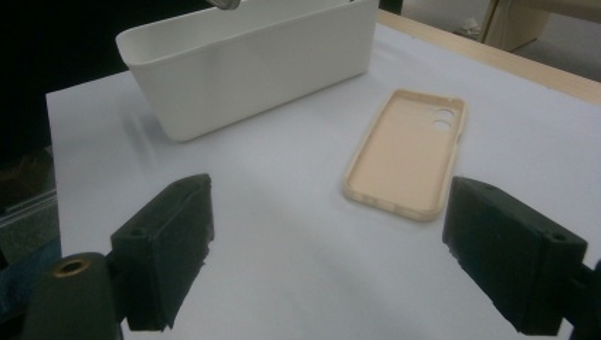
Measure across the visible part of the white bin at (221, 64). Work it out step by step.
True size ≈ 25.8 cm
Opposite edges: (142, 88), (374, 27)
Size in pixels = sqrt((374 - 142)^2 + (88 - 27)^2) = 240 px
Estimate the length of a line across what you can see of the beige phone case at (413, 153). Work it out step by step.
True size ≈ 8.3 cm
Opposite edges: (363, 140), (452, 163)
Size in pixels = sqrt((452 - 363)^2 + (163 - 140)^2) = 92 px
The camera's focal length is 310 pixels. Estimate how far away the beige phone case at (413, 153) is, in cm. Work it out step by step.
Distance from the camera = focal length * true size / size in pixels = 310 * 8.3 / 92 = 28.0 cm
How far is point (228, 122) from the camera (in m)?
0.336
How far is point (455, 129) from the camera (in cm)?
30.9
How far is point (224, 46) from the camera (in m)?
0.281
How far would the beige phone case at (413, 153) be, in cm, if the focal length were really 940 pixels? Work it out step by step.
Distance from the camera = focal length * true size / size in pixels = 940 * 8.3 / 92 = 84.8 cm
